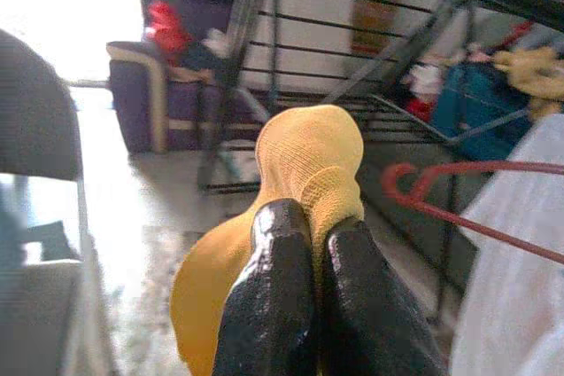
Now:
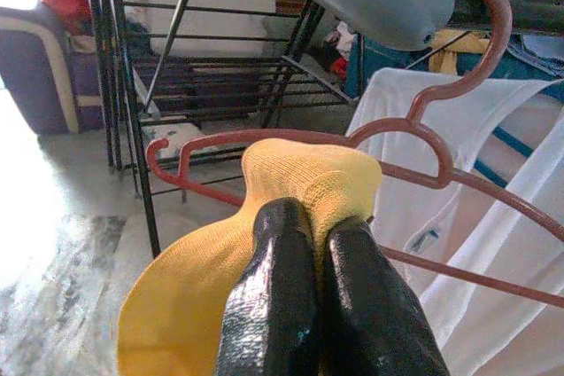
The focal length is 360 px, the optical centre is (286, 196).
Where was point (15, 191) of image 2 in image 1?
[113, 201]
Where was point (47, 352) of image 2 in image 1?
[154, 353]
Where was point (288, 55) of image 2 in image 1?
[376, 94]
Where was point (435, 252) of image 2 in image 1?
out of view
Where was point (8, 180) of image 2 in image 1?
[106, 191]
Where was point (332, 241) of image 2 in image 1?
on the gripper
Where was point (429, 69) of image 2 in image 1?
[526, 116]
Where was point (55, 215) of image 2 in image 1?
[149, 226]
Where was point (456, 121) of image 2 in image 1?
out of view
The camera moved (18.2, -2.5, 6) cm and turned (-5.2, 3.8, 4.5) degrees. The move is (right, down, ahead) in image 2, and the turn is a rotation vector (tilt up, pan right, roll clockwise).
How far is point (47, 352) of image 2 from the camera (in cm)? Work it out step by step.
Match in image 1: (154, 353)
Lens distortion: small
Corrected for the turn = (154, 353) rotated by (5.2, -3.8, -4.5) degrees = (143, 329)
Shift in x = 143 - 47 = 96 px
Pixels from centre = 143 - 286 = -143 px
Depth = (focal length * move right - pixels from centre * move ahead) / shift = (360 * 18.2 - (-143) * 6) / 96 = (6552 - (-858)) / 96 = 7410 / 96 = 77.2 cm
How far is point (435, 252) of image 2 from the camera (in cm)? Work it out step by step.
Match in image 1: out of view, so can't triangulate
Depth by eye ≈ 41.7 cm
